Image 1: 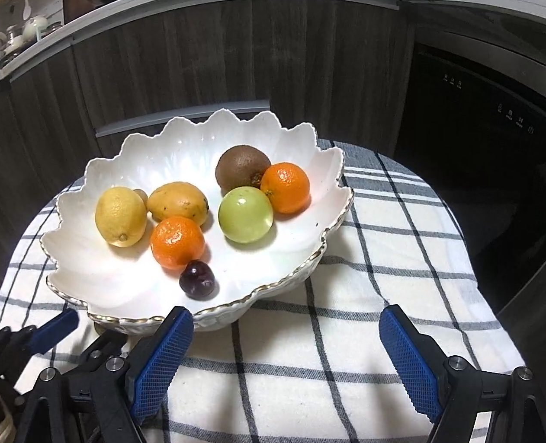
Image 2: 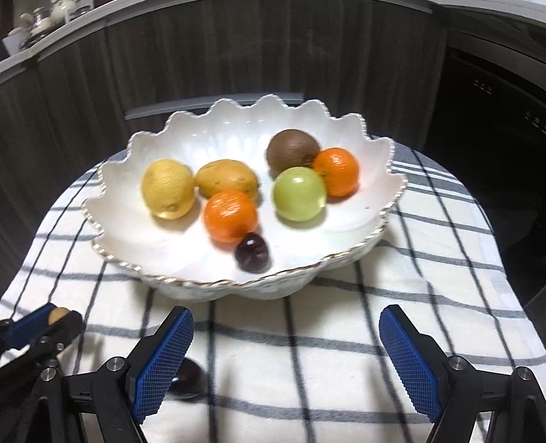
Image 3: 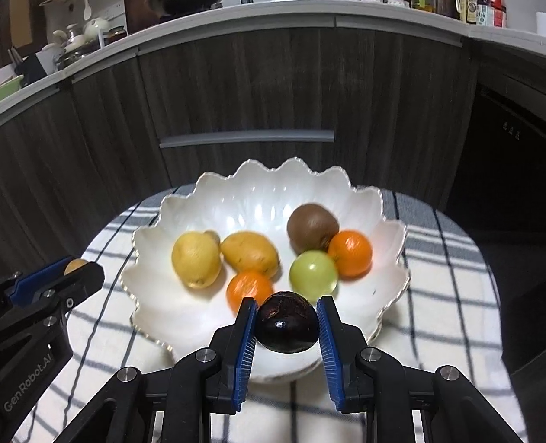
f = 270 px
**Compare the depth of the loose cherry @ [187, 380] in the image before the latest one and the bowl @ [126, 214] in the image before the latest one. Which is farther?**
the bowl

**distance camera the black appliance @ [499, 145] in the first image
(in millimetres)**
roughly 341mm

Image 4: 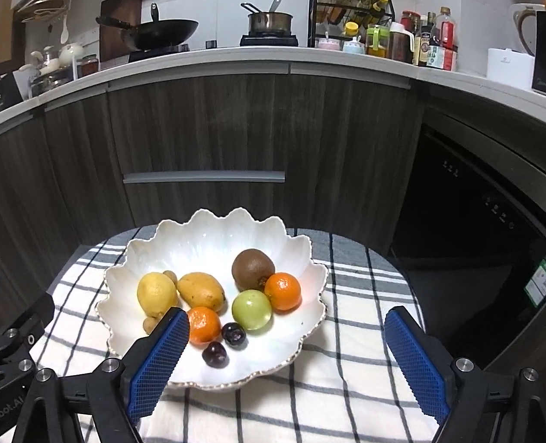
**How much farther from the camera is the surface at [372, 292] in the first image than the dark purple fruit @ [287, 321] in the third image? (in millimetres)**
106mm

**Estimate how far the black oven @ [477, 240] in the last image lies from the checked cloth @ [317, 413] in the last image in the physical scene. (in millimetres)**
roughly 464mm

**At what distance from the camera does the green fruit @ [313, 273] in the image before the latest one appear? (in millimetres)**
roughly 240mm

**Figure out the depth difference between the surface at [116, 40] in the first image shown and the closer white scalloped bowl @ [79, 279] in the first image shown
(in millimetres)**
roughly 361mm

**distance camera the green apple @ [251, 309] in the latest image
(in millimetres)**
roughly 292mm

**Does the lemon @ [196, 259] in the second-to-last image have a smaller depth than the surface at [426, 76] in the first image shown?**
yes

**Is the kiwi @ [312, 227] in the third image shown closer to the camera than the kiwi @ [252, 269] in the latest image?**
yes

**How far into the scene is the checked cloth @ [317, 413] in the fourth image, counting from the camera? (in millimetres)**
roughly 223mm

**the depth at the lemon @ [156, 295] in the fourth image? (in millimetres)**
roughly 293mm

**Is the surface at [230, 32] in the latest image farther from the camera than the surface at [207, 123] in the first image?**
yes

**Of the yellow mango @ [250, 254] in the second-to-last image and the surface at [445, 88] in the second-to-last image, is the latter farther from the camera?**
yes

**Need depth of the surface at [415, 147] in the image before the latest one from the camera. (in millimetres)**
roughly 713mm

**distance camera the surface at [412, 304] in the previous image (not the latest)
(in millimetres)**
roughly 248mm

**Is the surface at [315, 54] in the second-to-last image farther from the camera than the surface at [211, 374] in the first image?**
yes

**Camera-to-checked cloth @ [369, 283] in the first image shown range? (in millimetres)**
roughly 209mm

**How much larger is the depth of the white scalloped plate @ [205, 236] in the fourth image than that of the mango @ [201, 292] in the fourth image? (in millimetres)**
roughly 100mm

